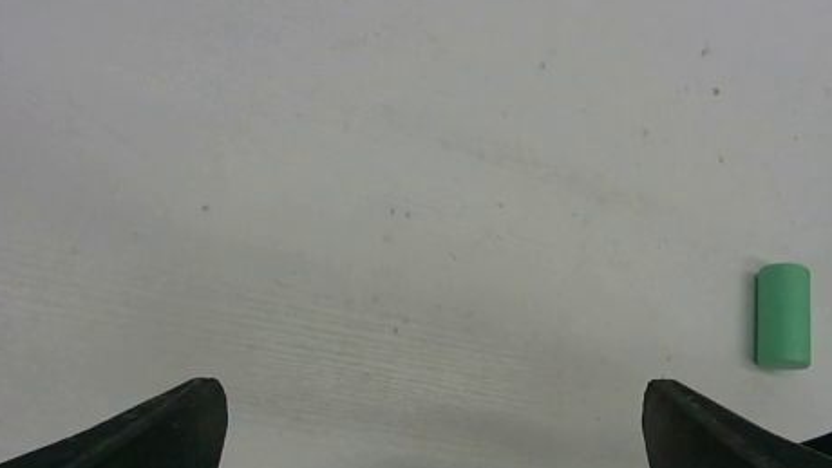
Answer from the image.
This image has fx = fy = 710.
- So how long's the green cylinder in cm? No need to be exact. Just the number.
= 6
